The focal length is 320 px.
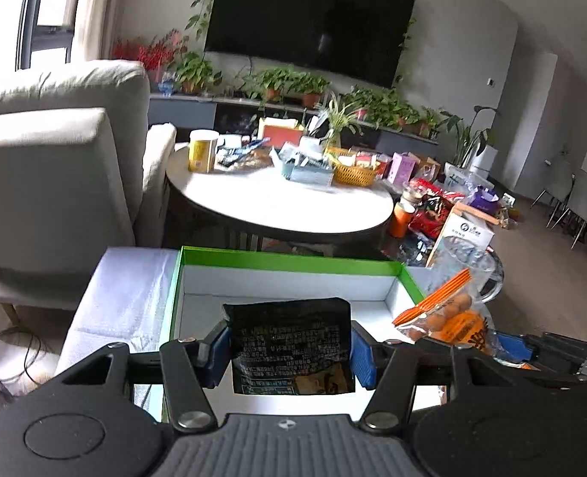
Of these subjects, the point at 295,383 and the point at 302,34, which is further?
the point at 302,34

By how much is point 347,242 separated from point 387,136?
83.02 inches

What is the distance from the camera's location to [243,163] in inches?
41.06

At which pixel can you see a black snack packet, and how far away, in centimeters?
(292, 344), 13.4 centimeters

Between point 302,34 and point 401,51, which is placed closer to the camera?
point 302,34

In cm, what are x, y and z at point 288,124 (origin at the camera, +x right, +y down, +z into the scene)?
(-1.9, -46.4, 125.0)

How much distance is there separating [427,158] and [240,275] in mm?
2798

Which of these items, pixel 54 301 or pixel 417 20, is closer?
pixel 54 301

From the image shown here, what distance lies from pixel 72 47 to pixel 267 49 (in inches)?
57.66

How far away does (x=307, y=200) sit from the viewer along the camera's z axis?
0.897 meters

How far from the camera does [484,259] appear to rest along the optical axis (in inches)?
16.08

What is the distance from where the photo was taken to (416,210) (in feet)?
3.489

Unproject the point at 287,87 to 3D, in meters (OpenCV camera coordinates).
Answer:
(-0.038, -1.165, 2.270)

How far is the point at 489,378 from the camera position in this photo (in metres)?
0.075

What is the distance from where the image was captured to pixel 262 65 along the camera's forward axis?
2250 mm

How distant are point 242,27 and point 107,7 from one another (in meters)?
1.038

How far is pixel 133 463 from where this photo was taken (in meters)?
0.040

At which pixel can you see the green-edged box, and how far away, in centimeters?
(287,258), 36.7 centimeters

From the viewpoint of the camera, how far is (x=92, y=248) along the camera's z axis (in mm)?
603
